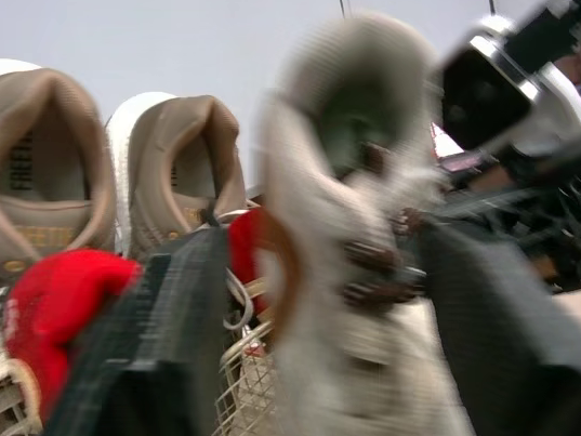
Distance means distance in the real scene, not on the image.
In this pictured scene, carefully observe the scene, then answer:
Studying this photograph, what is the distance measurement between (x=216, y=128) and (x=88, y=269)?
15.5 centimetres

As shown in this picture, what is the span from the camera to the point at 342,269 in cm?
9.4

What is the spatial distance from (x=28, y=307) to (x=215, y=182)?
17.8 centimetres

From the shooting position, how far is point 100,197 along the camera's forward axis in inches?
9.28

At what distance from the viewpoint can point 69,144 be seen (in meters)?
0.23

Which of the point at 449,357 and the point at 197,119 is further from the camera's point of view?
the point at 197,119

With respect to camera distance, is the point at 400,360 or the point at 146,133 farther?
the point at 146,133

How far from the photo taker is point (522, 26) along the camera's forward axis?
0.536ft

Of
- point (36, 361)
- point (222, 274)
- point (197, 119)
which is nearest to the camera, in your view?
point (222, 274)

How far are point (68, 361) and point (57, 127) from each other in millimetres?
122

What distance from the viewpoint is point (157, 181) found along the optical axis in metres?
0.28

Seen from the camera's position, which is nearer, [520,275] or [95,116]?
[520,275]

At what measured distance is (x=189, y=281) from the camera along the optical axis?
7.1cm

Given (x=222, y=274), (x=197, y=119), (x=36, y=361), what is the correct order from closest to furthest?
(x=222, y=274) < (x=36, y=361) < (x=197, y=119)

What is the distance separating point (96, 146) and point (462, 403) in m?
0.22

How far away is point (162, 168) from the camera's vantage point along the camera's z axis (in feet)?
0.93

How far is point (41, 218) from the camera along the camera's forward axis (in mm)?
214

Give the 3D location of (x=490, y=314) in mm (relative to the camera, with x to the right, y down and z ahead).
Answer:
(32, 15, 69)

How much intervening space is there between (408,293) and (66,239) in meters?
0.19

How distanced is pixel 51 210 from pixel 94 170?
3.3 centimetres

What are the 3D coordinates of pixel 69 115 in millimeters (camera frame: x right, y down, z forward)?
(-113, -53, 213)

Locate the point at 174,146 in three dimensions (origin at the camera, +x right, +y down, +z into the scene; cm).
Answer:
(-7.8, -4.9, 28.5)

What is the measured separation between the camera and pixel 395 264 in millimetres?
92
